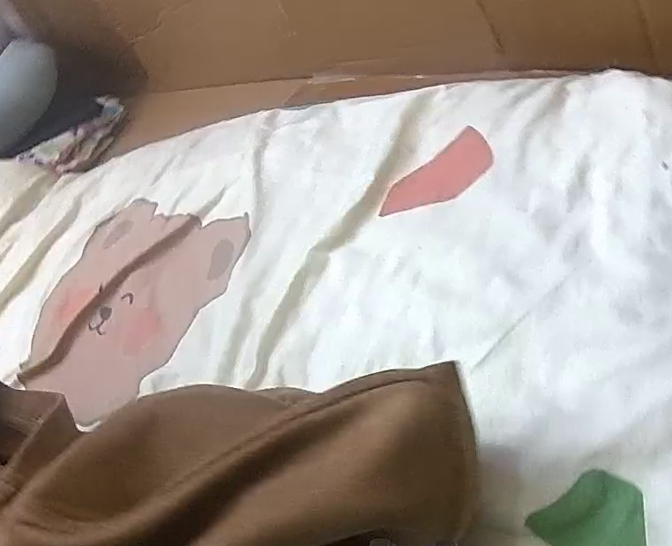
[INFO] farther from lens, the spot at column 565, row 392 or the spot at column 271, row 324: spot at column 271, row 324
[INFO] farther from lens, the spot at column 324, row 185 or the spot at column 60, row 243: spot at column 60, row 243
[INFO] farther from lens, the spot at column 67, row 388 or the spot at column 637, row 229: spot at column 67, row 388
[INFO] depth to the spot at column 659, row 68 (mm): 411
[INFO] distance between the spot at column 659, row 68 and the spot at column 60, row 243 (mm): 546
